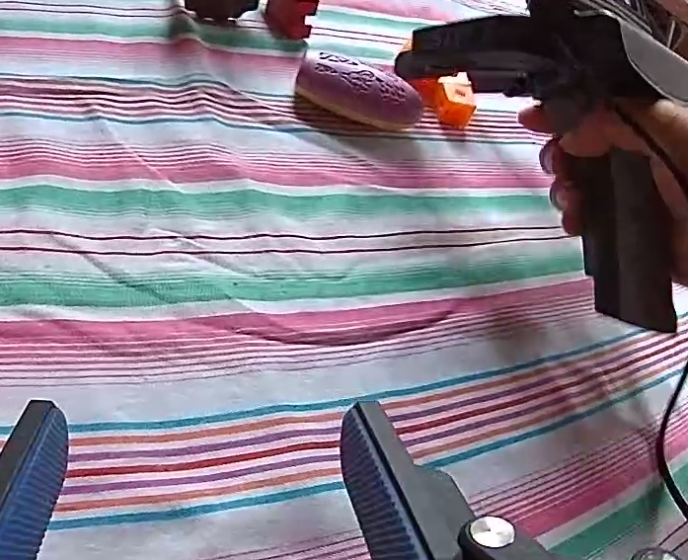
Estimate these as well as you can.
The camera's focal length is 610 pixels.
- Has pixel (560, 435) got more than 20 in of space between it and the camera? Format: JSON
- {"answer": false}
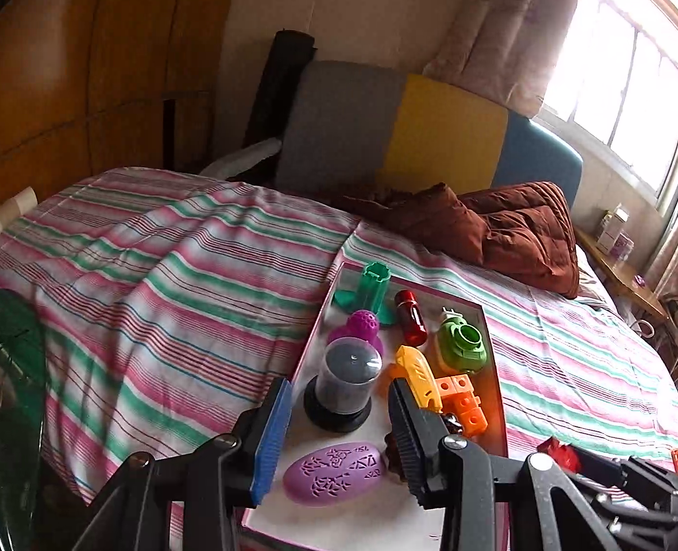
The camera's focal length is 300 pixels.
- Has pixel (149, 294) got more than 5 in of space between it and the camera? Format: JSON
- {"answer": true}
